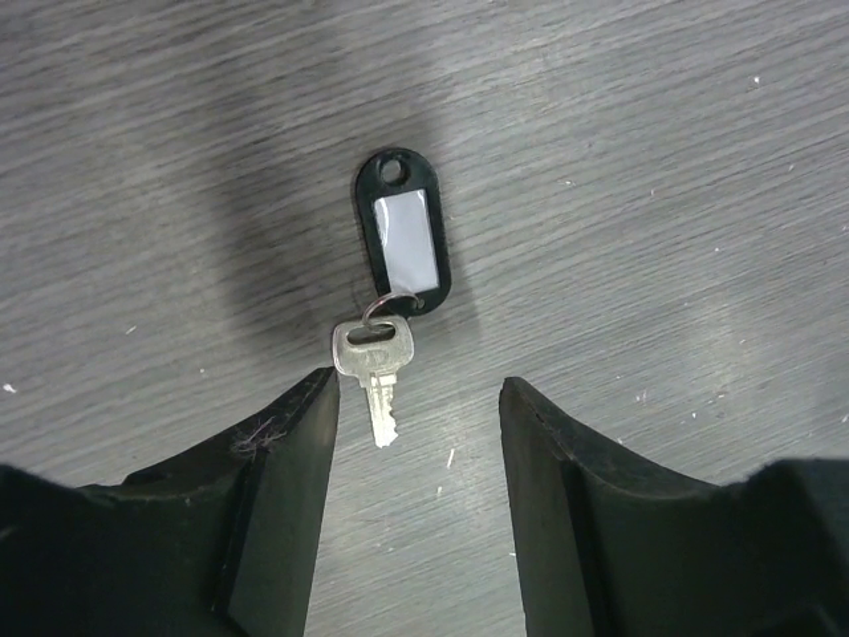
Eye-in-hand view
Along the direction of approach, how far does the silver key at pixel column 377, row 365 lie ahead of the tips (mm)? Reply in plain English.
Approx. 10 mm.

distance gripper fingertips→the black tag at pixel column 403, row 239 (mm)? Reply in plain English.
Estimated at 40 mm.

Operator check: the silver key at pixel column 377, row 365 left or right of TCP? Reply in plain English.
Easy: left.

